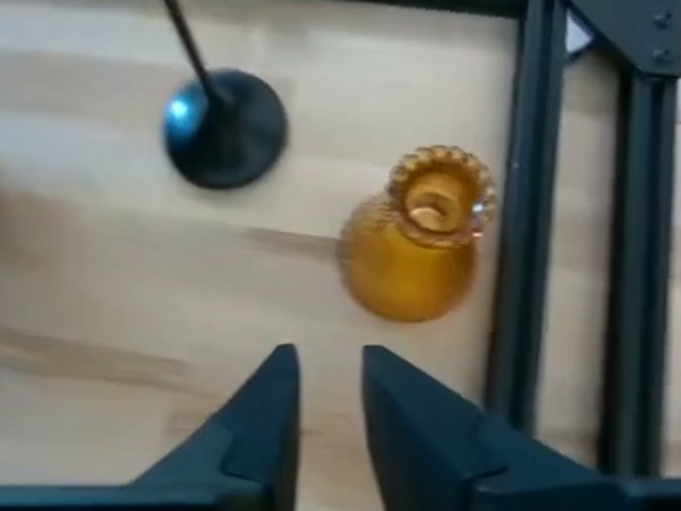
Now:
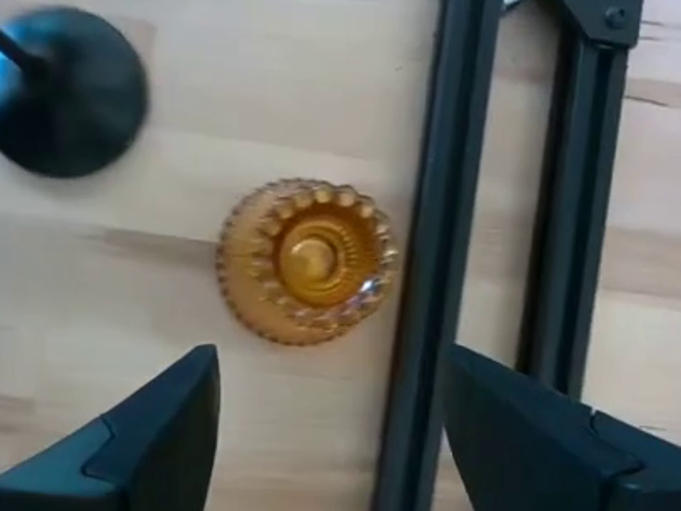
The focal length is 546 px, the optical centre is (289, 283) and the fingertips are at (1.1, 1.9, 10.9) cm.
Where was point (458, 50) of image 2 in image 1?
[532, 87]
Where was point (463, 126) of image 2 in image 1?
[540, 143]
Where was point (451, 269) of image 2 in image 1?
[538, 257]
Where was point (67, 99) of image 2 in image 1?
[231, 132]
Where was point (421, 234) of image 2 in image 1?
[511, 233]
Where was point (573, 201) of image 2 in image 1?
[641, 201]
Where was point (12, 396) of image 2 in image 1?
[169, 359]
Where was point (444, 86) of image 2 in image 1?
[523, 113]
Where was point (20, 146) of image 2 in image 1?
[194, 168]
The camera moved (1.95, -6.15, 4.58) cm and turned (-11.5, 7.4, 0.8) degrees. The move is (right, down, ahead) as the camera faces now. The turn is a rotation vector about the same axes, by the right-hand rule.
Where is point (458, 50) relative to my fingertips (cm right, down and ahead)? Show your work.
Same point in image 1: (532, 87)
Lens distortion: small
Without the rotation = (532, 87) rotated by (11.5, -7.4, -0.8) degrees = (467, -38)
Shift in y = -38 - 50 = -88 px
Pixels from centre = -38 - 283 = -321 px
Depth = (focal length · move down - pixels from centre · move ahead) / shift = (546 · (-6.15) - (-321) · 4.58) / (-88) = (-3357.9 - (-1470.18)) / (-88) = -1887.72 / (-88) = 21.5 cm
Right of the camera = (x - centre x) · depth / focal length = (458 - 289) · 21.5 / 546 = 6.7 cm
Down from the camera = (y - centre y) · depth / focal length = (50 - 283) · 21.5 / 546 = -9.2 cm
From the fingertips = (right, down, depth) - fingertips = (6.7, -9.2, 21.5) - (1.1, 1.9, 10.9) = (5.6, -11.1, 10.6) cm
Is that point where the fingertips would close? no
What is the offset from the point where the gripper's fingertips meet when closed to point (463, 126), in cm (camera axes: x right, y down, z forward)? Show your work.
Same point in image 1: (540, 143)
Lens distortion: small
Without the rotation = (540, 143) rotated by (11.5, -7.4, -0.8) degrees = (471, 26)
Shift in y = 26 - 126 = -100 px
Pixels from centre = 26 - 283 = -257 px
Depth = (focal length · move down - pixels from centre · move ahead) / shift = (546 · (-6.15) - (-257) · 4.58) / (-100) = (-3357.9 - (-1177.06)) / (-100) = -2180.84 / (-100) = 21.8 cm
Right of the camera = (x - centre x) · depth / focal length = (463 - 289) · 21.8 / 546 = 6.9 cm
Down from the camera = (y - centre y) · depth / focal length = (126 - 283) · 21.8 / 546 = -6.3 cm
From the fingertips = (right, down, depth) - fingertips = (6.9, -6.3, 21.8) - (1.1, 1.9, 10.9) = (5.8, -8.2, 10.9) cm
Is that point where the fingertips would close? no
